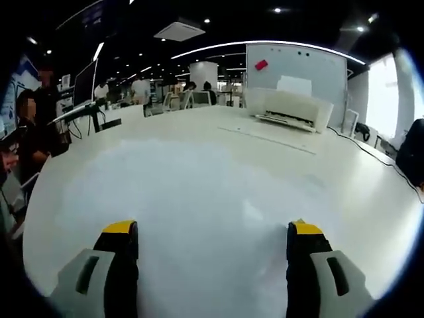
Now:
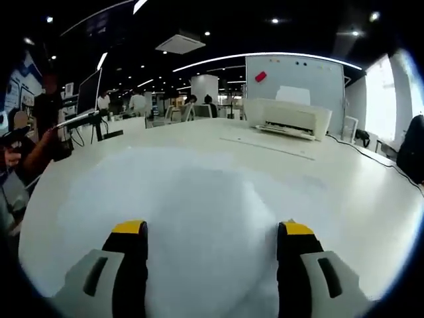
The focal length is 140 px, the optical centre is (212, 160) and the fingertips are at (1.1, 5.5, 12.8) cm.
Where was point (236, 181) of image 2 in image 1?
[235, 177]
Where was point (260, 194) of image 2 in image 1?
[261, 191]
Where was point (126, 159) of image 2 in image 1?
[122, 153]
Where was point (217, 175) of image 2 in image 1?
[216, 170]
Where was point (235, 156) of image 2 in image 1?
[235, 149]
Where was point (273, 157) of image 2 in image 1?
[272, 150]
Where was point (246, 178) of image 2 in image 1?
[245, 174]
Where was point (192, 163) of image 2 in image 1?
[189, 157]
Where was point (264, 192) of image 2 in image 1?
[264, 188]
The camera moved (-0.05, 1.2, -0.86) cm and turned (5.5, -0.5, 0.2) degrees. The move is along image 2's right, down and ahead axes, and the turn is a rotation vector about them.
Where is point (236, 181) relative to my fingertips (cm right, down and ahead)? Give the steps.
In image 1: (235, 177)
Lens distortion: small
Without the rotation = (235, 177) rotated by (-5.5, 0.5, -0.2) degrees = (237, 191)
Parallax in y = 191 - 181 = 10 px
Pixels from centre = 191 - 160 = 31 px
Depth = (focal length · move down - pixels from centre · move ahead) / parallax = (140 · 1.2 - 31 · (-0.86)) / 10 = (168 - (-26.66)) / 10 = 194.66 / 10 = 19.5 cm
Right of the camera = (x - centre x) · depth / focal length = (236 - 212) · 19.5 / 140 = 3.3 cm
Down from the camera = (y - centre y) · depth / focal length = (181 - 160) · 19.5 / 140 = 2.9 cm
From the fingertips = (right, down, depth) - fingertips = (3.3, 2.9, 19.5) - (1.1, 5.5, 12.8) = (2.2, -2.6, 6.7) cm
Between the fingers? no
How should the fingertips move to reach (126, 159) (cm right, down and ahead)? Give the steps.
In image 1: (122, 153)
Lens distortion: too large to triangulate
Depth by eye ≈ 27.2 cm
Right of the camera ≈ -19.4 cm
Down from the camera ≈ -0.3 cm
From the fingertips = (right, down, depth) - fingertips = (-19.4, -0.3, 27.2) - (1.1, 5.5, 12.8) = (-20.5, -5.8, 14.4) cm
Between the fingers? no
